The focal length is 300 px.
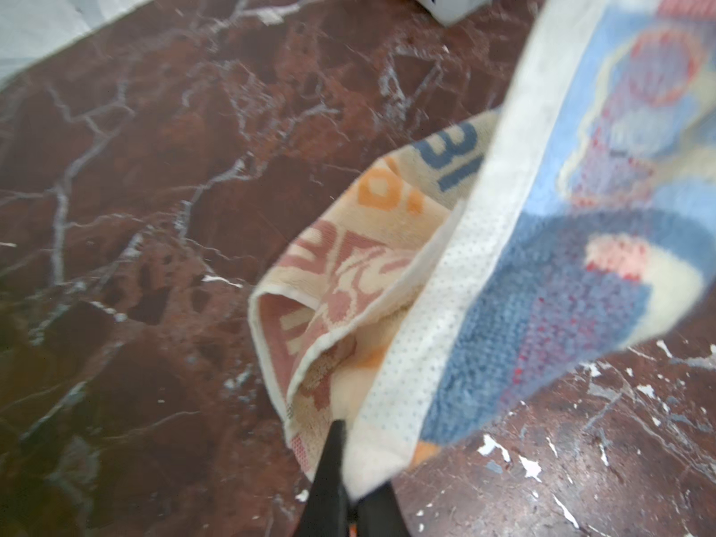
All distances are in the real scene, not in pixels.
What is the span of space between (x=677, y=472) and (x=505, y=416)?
0.092m

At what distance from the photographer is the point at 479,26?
27.1cm

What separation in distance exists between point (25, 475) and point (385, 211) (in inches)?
10.30

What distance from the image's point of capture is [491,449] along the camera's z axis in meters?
0.172

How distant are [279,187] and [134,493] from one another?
19.9 centimetres

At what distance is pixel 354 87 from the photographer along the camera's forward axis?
255 mm

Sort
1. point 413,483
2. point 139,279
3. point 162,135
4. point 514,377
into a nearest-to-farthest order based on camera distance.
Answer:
1. point 514,377
2. point 413,483
3. point 139,279
4. point 162,135

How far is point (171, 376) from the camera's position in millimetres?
190

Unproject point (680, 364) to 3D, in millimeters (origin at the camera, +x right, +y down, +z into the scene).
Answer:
(193, 54, 182)

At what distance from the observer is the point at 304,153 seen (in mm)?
237

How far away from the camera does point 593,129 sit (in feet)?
0.240

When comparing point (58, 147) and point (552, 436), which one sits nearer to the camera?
point (552, 436)

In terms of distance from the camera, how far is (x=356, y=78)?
0.258 metres

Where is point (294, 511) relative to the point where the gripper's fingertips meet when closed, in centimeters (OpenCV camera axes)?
(-3.4, 7.5, 7.2)

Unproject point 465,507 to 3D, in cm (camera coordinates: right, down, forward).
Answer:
(5.8, 12.1, 16.4)

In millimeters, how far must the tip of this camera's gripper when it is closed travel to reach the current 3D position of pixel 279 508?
112

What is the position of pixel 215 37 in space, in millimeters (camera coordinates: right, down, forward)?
(-133, -200, 278)

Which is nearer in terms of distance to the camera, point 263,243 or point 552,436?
point 552,436

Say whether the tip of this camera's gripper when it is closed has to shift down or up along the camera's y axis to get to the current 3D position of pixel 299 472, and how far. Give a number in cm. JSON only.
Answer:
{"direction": "down", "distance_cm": 5.8}

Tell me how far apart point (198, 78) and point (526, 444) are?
35.6 cm

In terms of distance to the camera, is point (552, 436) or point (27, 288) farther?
point (27, 288)

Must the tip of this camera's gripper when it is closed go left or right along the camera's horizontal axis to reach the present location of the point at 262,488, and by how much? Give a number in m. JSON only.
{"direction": "left", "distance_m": 0.053}

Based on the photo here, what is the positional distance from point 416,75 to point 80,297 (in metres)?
0.301

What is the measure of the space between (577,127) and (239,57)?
292mm

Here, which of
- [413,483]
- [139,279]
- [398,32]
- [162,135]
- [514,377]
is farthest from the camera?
[398,32]

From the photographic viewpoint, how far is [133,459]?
6.97 inches

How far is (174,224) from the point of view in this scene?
222 millimetres
